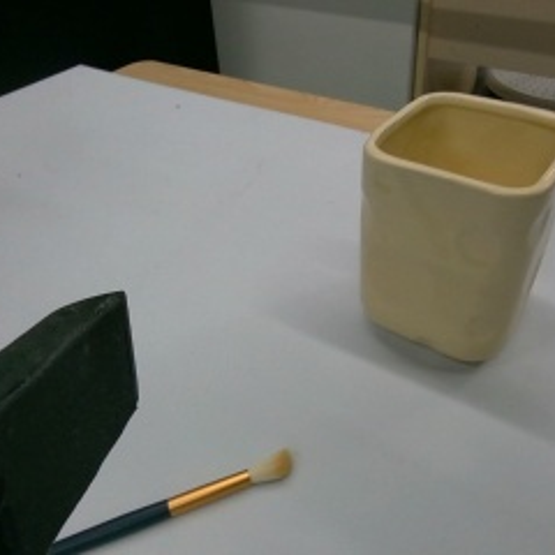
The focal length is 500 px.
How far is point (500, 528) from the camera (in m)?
0.200
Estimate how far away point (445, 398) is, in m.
0.246
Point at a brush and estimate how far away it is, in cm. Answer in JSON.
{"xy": [274, 468], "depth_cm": 21.7}
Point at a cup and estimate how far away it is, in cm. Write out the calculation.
Position in the image: (470, 156)
Edges: (408, 337), (487, 100)
Size in the image = sqrt((487 - 408)^2 + (337 - 100)^2) = 250 px
True size: about 12.5 cm
Distance from the camera = focal length * true size / size in the image = 500 * 12.5 / 250 = 25.0 cm
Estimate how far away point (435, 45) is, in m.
1.413
